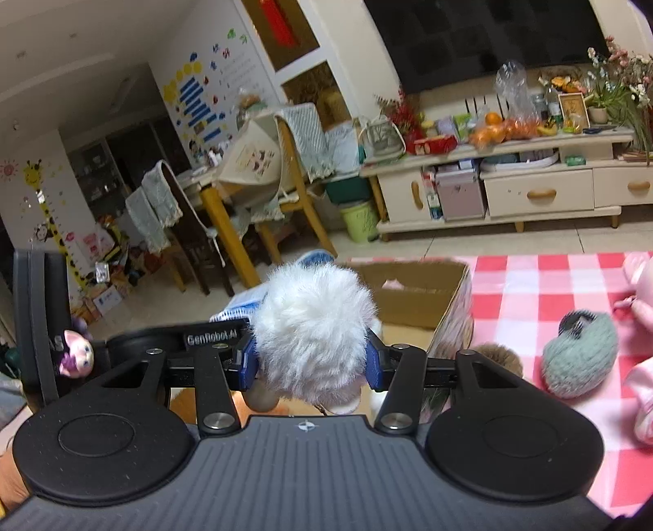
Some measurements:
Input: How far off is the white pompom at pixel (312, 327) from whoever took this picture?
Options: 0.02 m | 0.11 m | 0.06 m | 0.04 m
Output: 0.11 m
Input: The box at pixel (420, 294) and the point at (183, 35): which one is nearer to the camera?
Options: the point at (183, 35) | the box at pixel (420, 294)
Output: the box at pixel (420, 294)
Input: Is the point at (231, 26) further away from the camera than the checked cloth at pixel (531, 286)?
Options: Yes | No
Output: Yes
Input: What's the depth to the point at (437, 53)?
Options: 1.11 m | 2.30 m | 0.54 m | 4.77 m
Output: 1.11 m
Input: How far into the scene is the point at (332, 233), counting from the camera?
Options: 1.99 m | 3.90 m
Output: 1.99 m
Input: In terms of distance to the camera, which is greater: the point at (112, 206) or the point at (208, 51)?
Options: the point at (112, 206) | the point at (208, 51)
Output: the point at (112, 206)
